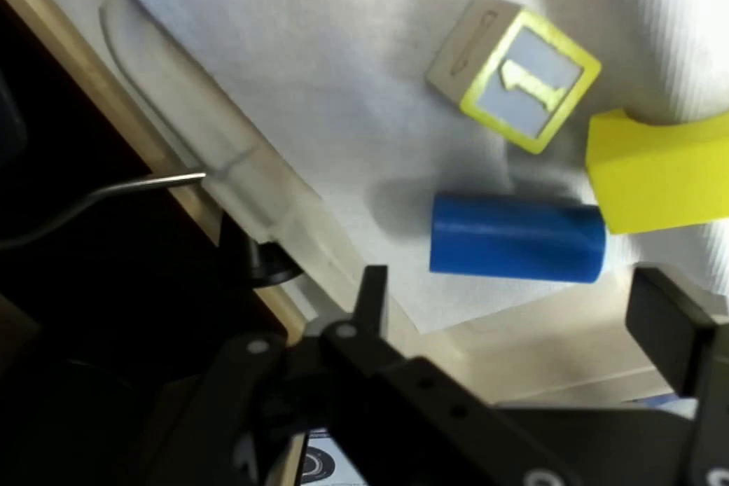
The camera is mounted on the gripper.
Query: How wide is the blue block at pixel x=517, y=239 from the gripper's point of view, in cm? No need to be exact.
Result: 3 centimeters
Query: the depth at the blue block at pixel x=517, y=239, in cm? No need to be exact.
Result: 18 centimeters
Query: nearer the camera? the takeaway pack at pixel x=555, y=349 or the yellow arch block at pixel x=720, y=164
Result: the yellow arch block
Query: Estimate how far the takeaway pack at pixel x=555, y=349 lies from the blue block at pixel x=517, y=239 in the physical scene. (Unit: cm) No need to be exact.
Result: 9 centimeters
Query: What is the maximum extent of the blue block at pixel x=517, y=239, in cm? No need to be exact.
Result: 6 centimeters
